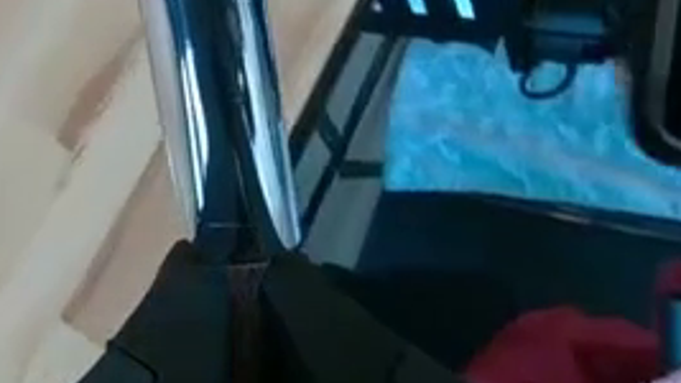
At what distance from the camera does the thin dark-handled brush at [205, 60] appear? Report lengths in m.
0.089
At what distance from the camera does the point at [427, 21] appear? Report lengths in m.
0.766
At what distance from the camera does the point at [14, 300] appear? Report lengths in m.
0.318
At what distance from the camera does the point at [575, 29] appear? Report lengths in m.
0.750
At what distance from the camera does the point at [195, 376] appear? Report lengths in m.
0.069
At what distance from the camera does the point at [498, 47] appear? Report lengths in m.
0.783
